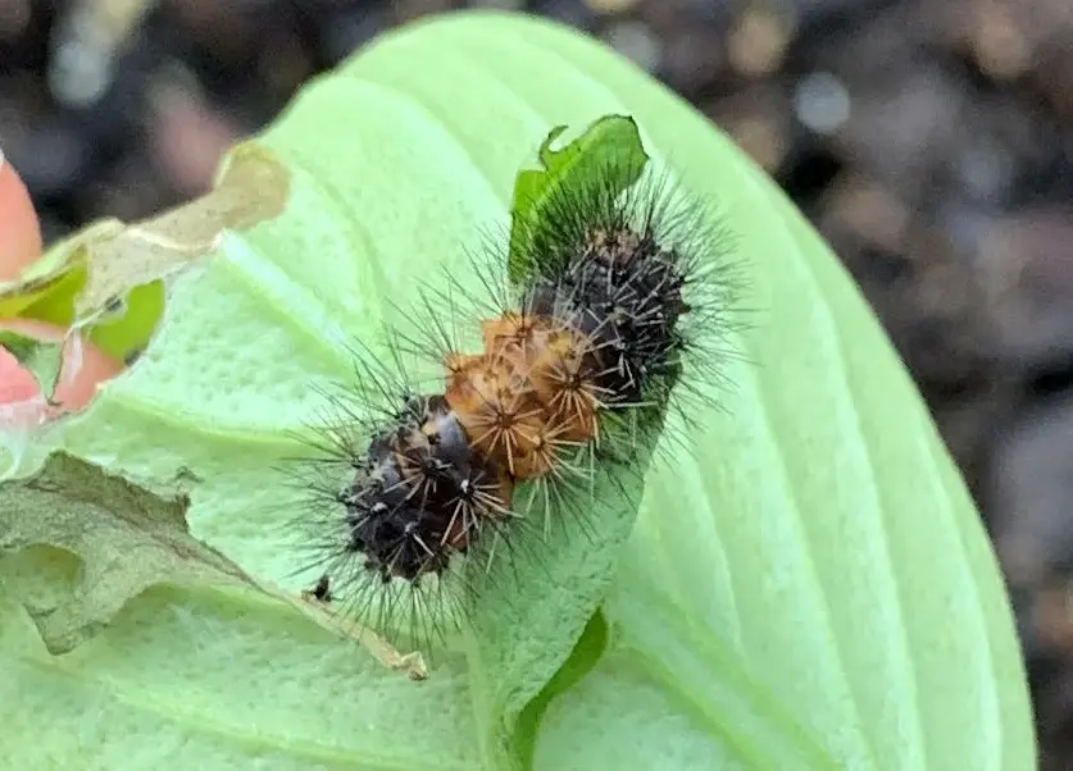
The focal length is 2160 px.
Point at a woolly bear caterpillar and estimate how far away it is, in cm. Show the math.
Location: (518, 389)
Edge pixels: (337, 605), (687, 197)
Apparent span = √((687 - 337)² + (605 - 197)²) = 538 px
True span ≈ 3.0 cm
Distance from the camera = focal length · true span / apparent span = 2160 · 3.0 / 538 = 12.0 cm
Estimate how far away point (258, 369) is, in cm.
12.1
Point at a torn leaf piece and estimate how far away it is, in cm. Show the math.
Location: (182, 232)
Edge pixels: (74, 301), (282, 168)
Apparent span = √((282 - 74)² + (301 - 168)²) = 247 px
True span ≈ 1.4 cm
Distance from the camera = focal length · true span / apparent span = 2160 · 1.4 / 247 = 12.2 cm
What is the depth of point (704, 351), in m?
0.125
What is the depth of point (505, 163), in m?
0.130
